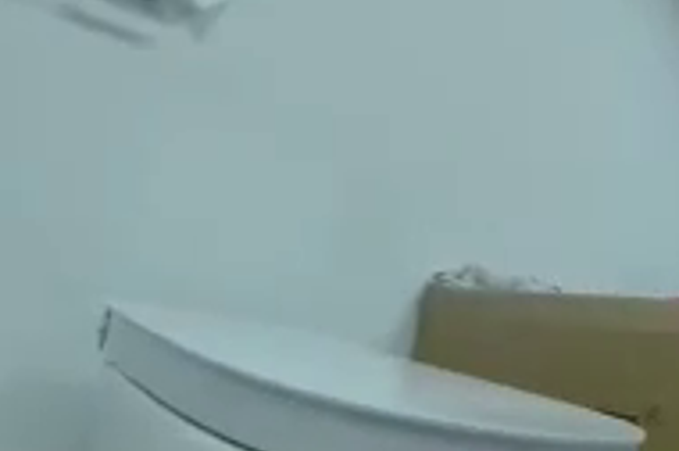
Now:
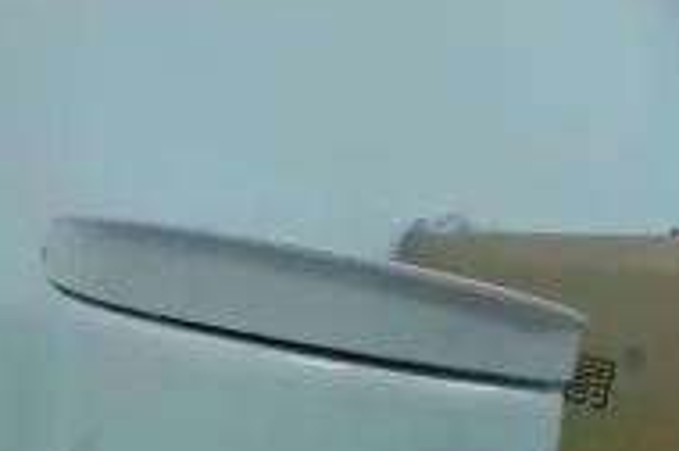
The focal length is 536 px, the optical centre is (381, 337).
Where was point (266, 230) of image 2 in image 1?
[298, 293]
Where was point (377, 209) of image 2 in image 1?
[397, 265]
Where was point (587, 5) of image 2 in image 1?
[590, 52]
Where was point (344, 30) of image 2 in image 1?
[367, 94]
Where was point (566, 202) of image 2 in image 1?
[573, 245]
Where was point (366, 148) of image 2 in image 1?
[389, 208]
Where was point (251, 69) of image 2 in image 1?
[282, 137]
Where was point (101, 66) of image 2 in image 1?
[141, 139]
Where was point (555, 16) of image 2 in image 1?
[561, 65]
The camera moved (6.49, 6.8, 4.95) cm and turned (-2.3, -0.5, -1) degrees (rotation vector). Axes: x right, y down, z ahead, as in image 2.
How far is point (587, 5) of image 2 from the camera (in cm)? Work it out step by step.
In image 1: (590, 52)
Lens distortion: too large to triangulate
Depth by eye ≈ 152.1 cm
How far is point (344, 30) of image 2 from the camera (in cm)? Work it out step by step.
In image 1: (367, 94)
Lens distortion: too large to triangulate
Depth by eye ≈ 100.2 cm
